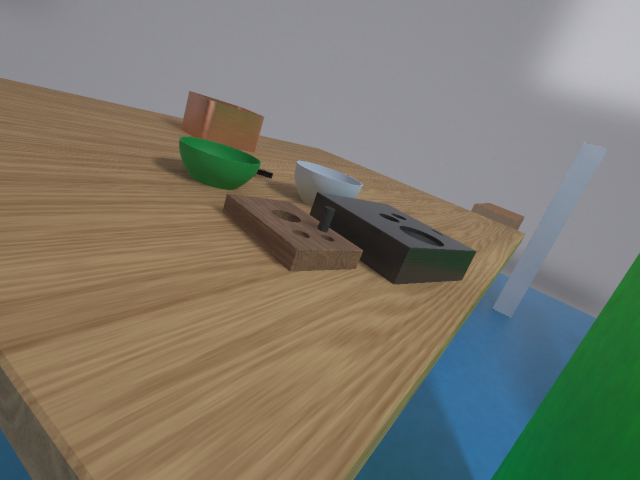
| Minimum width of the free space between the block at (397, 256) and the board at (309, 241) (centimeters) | 2.3 |
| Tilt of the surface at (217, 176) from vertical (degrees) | 31 |
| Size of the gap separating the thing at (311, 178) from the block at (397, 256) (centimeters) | 3.0 |
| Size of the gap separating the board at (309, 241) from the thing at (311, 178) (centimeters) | 8.2 |
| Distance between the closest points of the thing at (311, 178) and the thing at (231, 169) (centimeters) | 5.5 |
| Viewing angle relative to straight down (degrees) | 73 |
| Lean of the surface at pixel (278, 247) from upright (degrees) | 0 |
